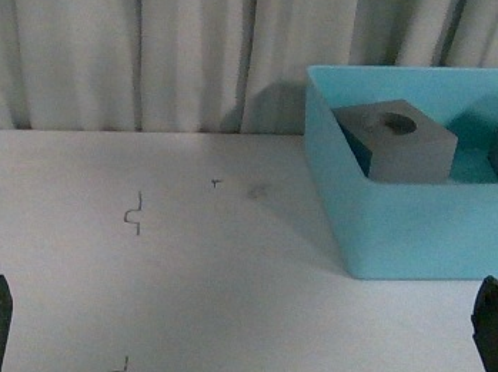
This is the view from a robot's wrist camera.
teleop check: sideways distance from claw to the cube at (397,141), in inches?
right 7.2 in
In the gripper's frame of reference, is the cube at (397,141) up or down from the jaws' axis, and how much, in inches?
down 6.5 in
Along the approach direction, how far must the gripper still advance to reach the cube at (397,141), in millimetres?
367 mm
